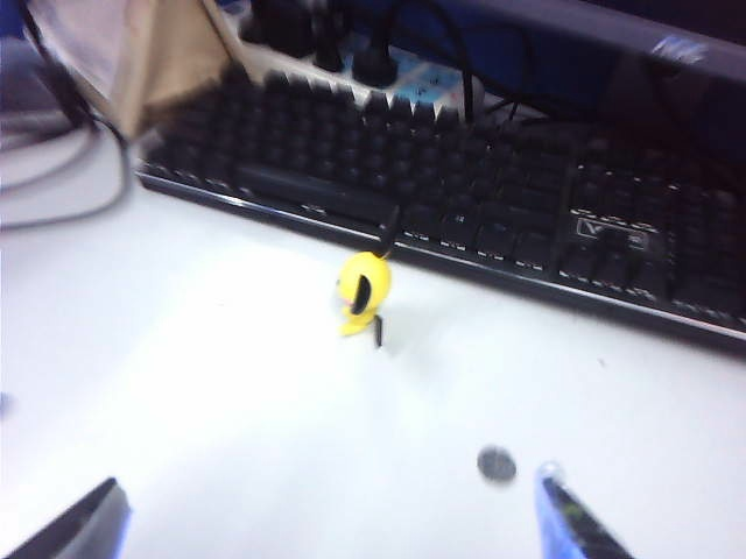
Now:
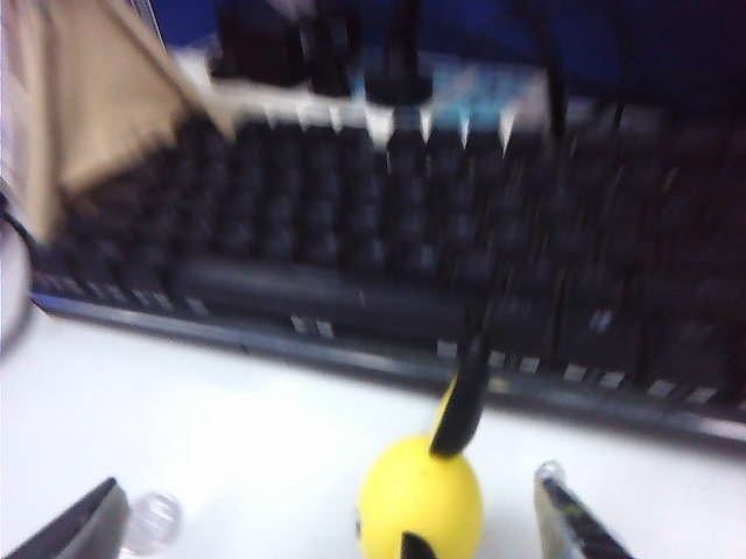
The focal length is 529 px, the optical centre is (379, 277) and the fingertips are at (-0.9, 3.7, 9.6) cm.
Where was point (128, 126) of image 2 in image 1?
[193, 70]
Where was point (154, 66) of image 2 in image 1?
[215, 31]
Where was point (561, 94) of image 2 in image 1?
[471, 97]
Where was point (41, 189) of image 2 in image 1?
[136, 106]
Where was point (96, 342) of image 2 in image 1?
[177, 207]
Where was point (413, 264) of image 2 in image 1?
[372, 182]
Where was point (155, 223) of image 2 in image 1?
[221, 139]
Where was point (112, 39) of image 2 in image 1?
[191, 7]
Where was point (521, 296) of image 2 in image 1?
[426, 204]
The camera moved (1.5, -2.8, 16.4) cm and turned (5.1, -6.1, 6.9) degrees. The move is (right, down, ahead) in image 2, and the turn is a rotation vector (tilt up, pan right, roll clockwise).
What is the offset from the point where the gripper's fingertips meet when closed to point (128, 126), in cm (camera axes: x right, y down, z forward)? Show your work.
Match in image 1: (193, 70)
Lens distortion: small
Corrected for the turn = (193, 70) rotated by (-5.1, 6.1, -6.9) degrees = (239, 147)
Parallax in x = 239 - 128 = 111 px
Pixels from centre = 239 - 379 = -140 px
Depth = (focal length × move right - pixels from centre × move ahead) / parallax = (529 × 1.5 - (-140) × 16.4) / 111 = (793.5 - (-2296)) / 111 = 3089.5 / 111 = 27.8 cm
Right of the camera = (x - centre x) × depth / focal length = (128 - 379) × 27.8 / 529 = -13.2 cm
Down from the camera = (y - centre y) × depth / focal length = (126 - 277) × 27.8 / 529 = -7.9 cm
From the fingertips = (right, down, depth) - fingertips = (-13.2, -7.9, 27.8) - (-0.9, 3.7, 9.6) = (-12.3, -11.6, 18.2) cm
Between the fingers? no
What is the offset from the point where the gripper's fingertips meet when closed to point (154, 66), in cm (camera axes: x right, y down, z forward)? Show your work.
Match in image 1: (215, 31)
Lens distortion: small
Corrected for the turn = (215, 31) rotated by (-5.1, 6.1, -6.9) degrees = (256, 109)
Parallax in x = 256 - 154 = 102 px
Pixels from centre = 256 - 379 = -123 px
Depth = (focal length × move right - pixels from centre × move ahead) / parallax = (529 × 1.5 - (-123) × 16.4) / 102 = (793.5 - (-2017.2)) / 102 = 2810.7 / 102 = 27.6 cm
Right of the camera = (x - centre x) × depth / focal length = (154 - 379) × 27.6 / 529 = -11.7 cm
Down from the camera = (y - centre y) × depth / focal length = (66 - 277) × 27.6 / 529 = -11.0 cm
From the fingertips = (right, down, depth) - fingertips = (-11.7, -11.0, 27.6) - (-0.9, 3.7, 9.6) = (-10.8, -14.7, 18.0) cm
Between the fingers? no
